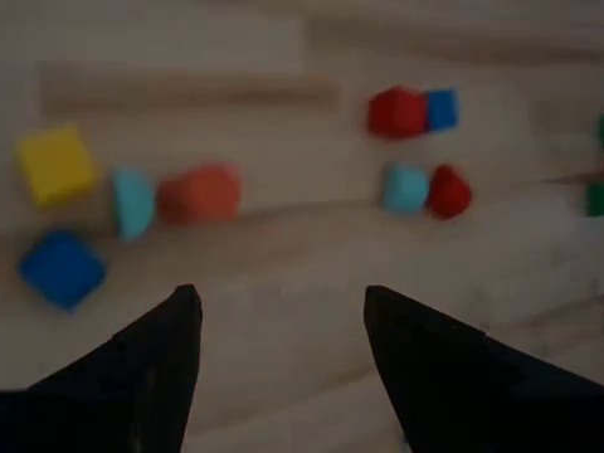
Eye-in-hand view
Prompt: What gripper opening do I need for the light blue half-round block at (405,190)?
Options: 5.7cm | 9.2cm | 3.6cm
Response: 3.6cm

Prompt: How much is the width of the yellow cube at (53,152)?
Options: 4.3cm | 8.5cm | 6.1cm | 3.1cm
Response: 3.1cm

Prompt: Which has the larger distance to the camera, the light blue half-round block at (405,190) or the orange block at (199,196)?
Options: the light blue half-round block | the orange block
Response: the light blue half-round block

